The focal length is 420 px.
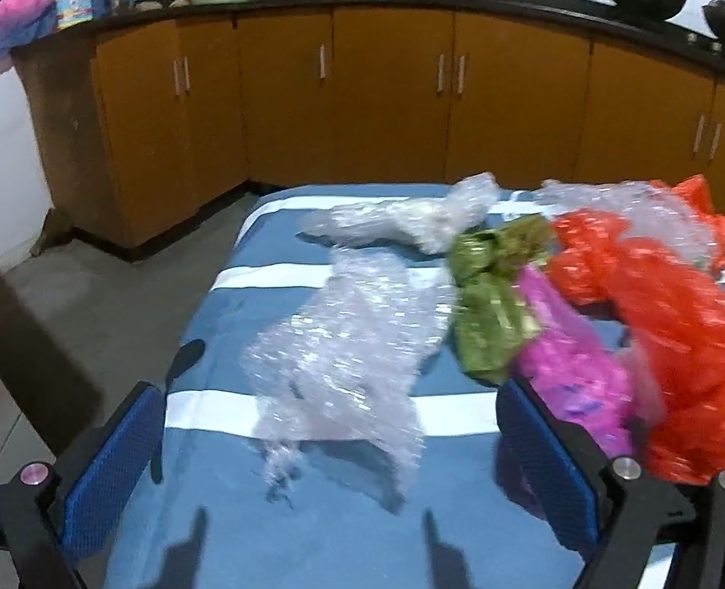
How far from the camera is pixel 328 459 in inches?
8.07

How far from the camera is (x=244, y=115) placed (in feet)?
4.56

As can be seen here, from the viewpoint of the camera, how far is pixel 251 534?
16.7 cm

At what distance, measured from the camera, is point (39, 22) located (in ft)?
2.97

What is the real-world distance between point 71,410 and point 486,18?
142.9 centimetres

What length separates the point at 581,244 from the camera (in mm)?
283

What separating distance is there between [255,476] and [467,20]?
1.15m

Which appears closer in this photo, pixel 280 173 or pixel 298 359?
pixel 298 359

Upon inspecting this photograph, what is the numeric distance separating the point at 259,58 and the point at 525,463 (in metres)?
1.47

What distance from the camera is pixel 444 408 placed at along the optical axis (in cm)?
23.3

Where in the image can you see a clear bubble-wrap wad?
(341, 368)

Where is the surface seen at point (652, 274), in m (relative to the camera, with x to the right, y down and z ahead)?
(0.141, -0.007, 0.169)

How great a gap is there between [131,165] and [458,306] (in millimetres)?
1151

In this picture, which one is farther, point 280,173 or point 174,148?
point 280,173

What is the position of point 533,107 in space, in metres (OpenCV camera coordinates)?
(0.473, -0.495, 0.990)

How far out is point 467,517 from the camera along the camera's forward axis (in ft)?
0.58

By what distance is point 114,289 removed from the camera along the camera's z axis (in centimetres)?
113.1

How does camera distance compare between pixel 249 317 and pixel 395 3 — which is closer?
pixel 249 317
